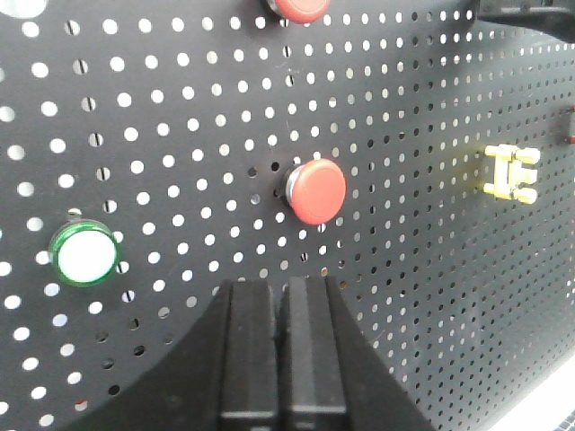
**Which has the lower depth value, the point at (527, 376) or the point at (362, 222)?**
point at (362, 222)

